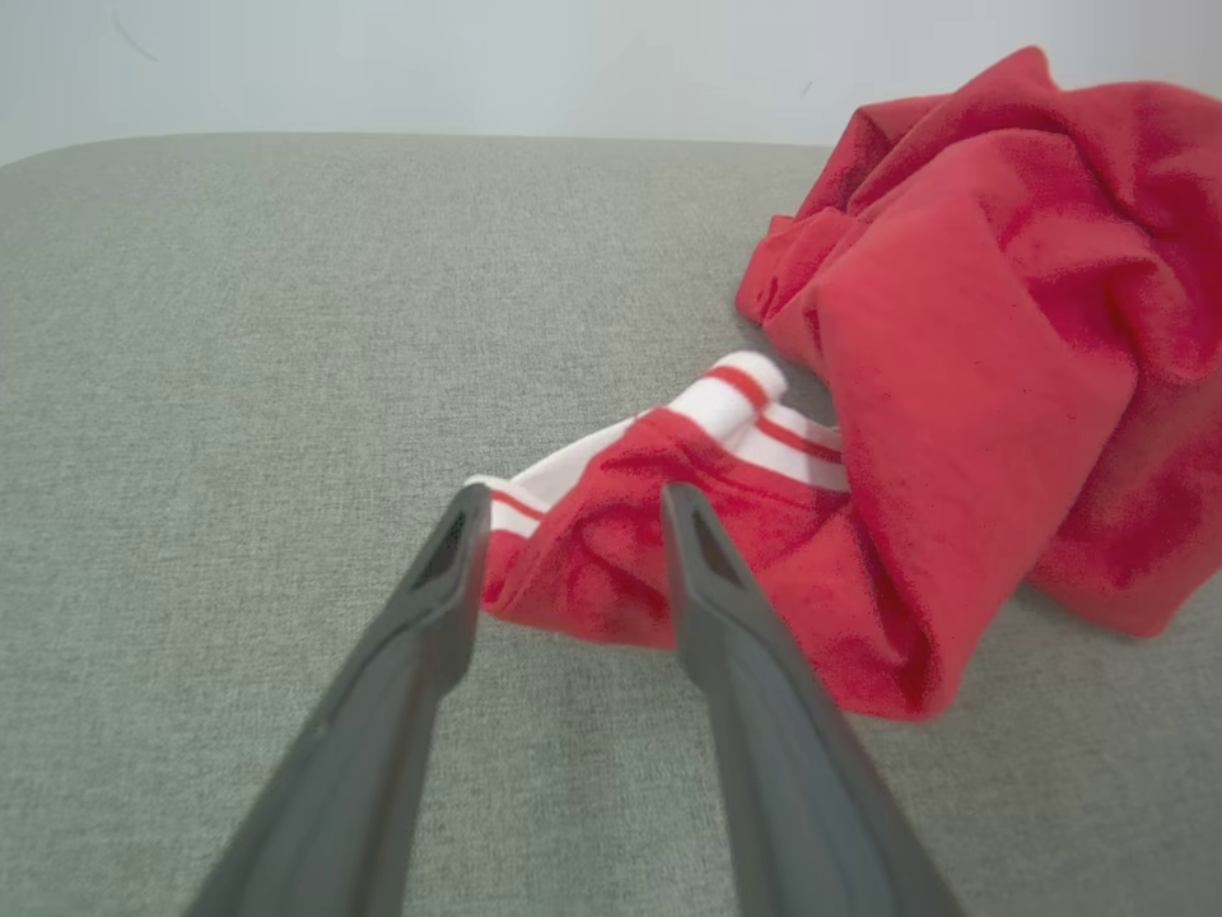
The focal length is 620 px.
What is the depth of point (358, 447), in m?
0.189
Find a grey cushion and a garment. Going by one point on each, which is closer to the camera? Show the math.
Grey cushion: pixel (135, 409), depth ≈ 19.6 cm
Garment: pixel (1040, 278), depth ≈ 13.3 cm
Comparison: 13.3 < 19.6
Answer: garment
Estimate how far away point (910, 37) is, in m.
0.529
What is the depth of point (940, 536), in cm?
11.5
